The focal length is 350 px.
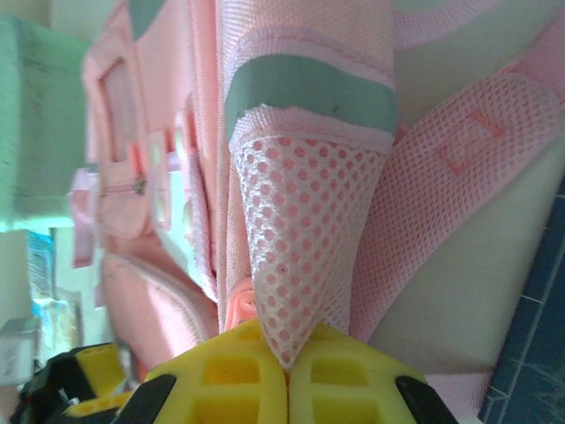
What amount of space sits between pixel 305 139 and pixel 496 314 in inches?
6.48

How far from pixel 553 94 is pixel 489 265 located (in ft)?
0.285

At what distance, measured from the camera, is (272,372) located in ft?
0.213

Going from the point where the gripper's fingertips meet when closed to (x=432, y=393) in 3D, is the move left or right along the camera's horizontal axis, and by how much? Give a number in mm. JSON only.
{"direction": "right", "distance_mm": 25}

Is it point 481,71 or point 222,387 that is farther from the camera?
point 481,71

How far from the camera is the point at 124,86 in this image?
0.301 m

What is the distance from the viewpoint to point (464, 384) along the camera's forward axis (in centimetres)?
18.7

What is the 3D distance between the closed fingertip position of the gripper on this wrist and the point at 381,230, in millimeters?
109

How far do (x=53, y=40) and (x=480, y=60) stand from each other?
0.462 m

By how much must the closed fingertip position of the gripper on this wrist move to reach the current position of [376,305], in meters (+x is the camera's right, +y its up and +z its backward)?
(0.051, -0.017, -0.094)

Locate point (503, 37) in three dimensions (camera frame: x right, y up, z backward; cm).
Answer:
(11.4, 8.9, -17.6)

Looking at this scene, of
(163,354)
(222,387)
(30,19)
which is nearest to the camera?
(222,387)

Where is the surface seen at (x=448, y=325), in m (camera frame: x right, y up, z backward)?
(0.094, -0.064, -0.193)

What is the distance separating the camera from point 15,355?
0.267m

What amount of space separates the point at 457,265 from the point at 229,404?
168mm

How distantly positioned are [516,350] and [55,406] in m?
0.341

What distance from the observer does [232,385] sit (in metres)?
0.061

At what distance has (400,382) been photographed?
0.202ft

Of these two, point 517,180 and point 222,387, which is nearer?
point 222,387

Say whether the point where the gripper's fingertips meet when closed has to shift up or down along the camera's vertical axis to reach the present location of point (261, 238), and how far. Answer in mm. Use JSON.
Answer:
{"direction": "up", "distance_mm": 28}

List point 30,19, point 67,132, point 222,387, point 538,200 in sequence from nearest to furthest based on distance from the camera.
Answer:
point 222,387, point 538,200, point 67,132, point 30,19

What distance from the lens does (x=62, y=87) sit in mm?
426

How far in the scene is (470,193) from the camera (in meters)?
0.174

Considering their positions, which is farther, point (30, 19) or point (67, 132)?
point (30, 19)

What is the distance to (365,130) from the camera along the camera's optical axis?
81 millimetres

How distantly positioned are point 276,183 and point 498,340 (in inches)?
6.74

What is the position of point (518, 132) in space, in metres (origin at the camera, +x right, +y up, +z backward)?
(0.115, 0.038, -0.165)
